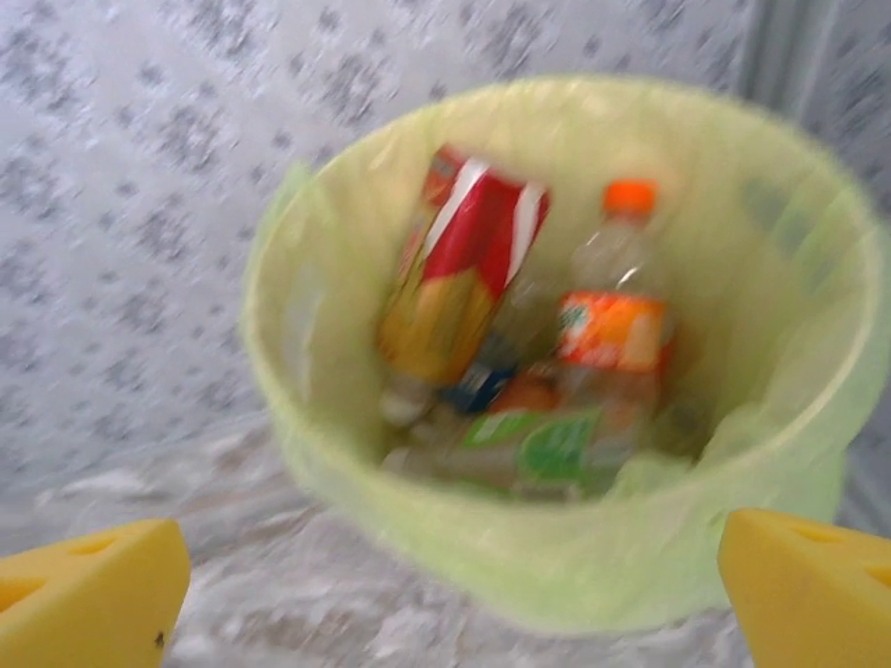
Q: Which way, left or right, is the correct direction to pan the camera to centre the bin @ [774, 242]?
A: right
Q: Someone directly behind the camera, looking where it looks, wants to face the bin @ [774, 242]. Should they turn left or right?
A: right
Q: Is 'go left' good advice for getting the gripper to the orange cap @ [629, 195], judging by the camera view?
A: no
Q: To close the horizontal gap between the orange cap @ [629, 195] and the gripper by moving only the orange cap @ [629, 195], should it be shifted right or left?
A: left
